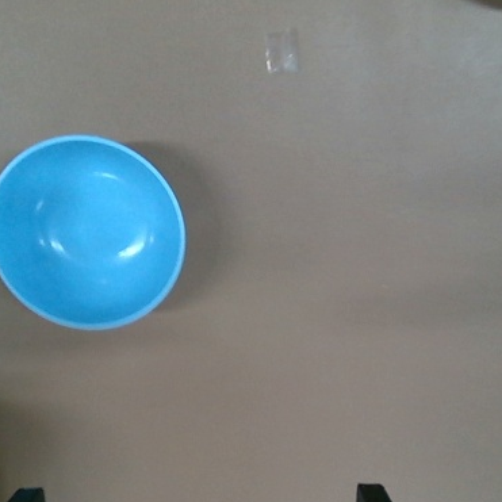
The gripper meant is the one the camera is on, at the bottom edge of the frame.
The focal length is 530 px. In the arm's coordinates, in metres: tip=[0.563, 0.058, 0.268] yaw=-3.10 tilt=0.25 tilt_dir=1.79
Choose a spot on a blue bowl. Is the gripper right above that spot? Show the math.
Blue bowl: at (84, 218)
Going straight down, the gripper lands at: (207, 263)
Offset right in the picture ~ -0.092 m
Offset up in the picture ~ 0.042 m
Picture right, in the arm's axes = (cos(yaw), sin(yaw)) = (cos(-3.10), sin(-3.10)) = (-0.999, -0.042)
Picture up, in the arm's axes = (-sin(yaw), cos(yaw)) = (0.042, -0.999)
Move = offset right * picture right + offset up * picture up = -0.092 * (-0.999, -0.042) + 0.042 * (0.042, -0.999) = (0.094, -0.038) m
Target = tip + move = (0.563, 0.058) + (0.094, -0.038) = (0.657, 0.020) m
Distance to move = sqrt(0.094**2 + (-0.038)**2) = 0.101 m
Lined up (within 0.02 m)? 0.101 >= 0.02, so no
